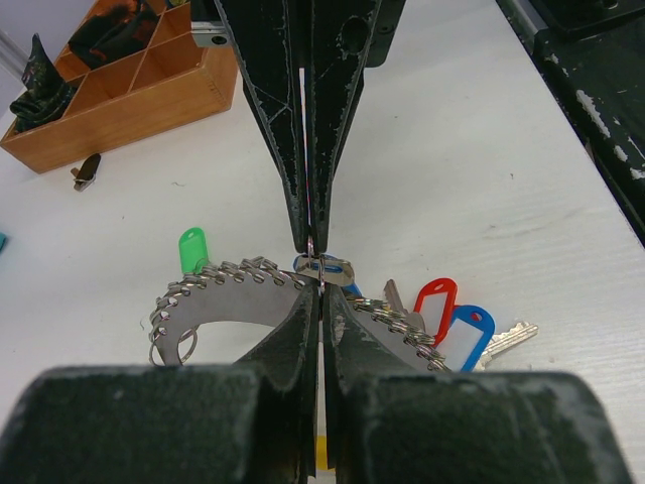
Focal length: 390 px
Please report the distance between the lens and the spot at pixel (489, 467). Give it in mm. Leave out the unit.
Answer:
29
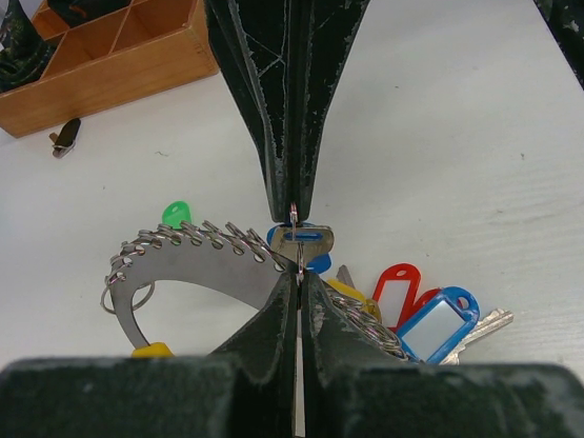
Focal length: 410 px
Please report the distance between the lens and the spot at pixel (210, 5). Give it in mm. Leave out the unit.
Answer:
139
